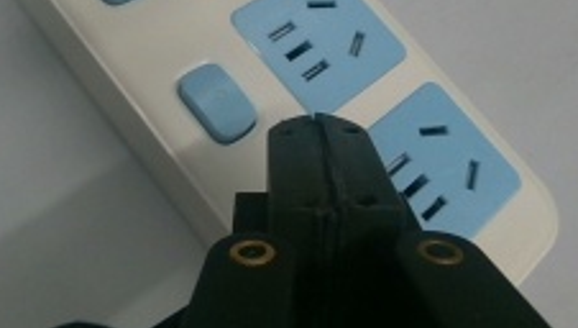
**Question:** Quick check: how far is the point at (574, 213) from the strip near (103, 60) (millimetres)? Digits only.
**Answer:** 147

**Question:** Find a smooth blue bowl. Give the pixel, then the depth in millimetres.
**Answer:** smooth blue bowl not visible

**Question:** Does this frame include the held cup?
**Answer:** no

**Question:** Under 60mm from the camera, the point at (448, 111)?
**Answer:** no

**Question:** For the point at (290, 88) and the point at (479, 6), whose distance to the camera is larger?
**Answer:** point at (479, 6)

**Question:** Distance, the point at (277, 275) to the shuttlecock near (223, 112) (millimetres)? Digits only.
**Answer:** no shuttlecock in view

